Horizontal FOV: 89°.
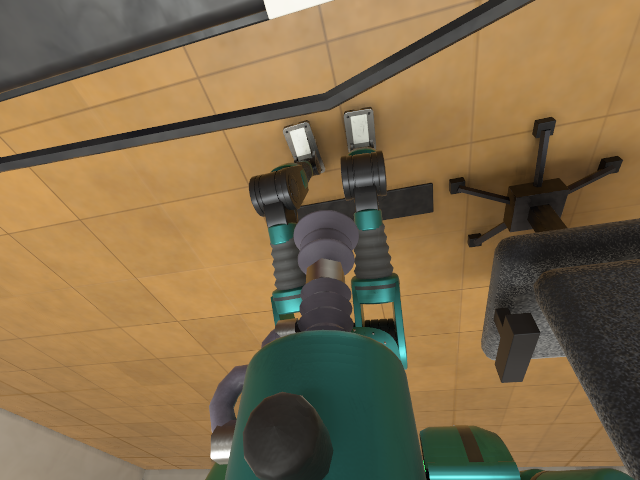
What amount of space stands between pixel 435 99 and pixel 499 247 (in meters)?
0.513

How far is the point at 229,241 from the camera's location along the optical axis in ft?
4.796

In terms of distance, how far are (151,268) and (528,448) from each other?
384.3 cm

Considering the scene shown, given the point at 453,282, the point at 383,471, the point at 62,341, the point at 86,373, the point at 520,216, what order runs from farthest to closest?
the point at 86,373, the point at 62,341, the point at 453,282, the point at 520,216, the point at 383,471

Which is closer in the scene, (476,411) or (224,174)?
(224,174)

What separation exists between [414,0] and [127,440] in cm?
475.5

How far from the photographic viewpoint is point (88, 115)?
3.575ft

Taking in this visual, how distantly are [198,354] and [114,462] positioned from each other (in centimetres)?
344.8

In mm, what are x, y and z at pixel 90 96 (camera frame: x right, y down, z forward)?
(-737, -461, 1046)

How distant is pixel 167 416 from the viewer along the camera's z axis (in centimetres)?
309.3

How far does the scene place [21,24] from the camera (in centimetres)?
26.5

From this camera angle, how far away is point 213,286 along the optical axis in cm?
169.1

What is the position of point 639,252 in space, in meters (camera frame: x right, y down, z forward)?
(0.672, 0.026, 0.685)

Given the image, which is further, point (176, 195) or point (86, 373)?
point (86, 373)

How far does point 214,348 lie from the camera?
84.37 inches

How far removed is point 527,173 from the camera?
1159 millimetres

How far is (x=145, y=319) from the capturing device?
194.0 centimetres

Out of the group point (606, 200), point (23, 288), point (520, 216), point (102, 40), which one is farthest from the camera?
point (23, 288)

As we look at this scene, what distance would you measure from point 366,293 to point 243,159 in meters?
0.741

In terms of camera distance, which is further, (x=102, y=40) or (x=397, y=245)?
(x=397, y=245)

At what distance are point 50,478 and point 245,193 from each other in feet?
14.274

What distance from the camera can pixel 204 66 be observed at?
3.177 ft

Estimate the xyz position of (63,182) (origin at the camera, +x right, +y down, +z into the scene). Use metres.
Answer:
(-1.010, -0.226, 1.283)
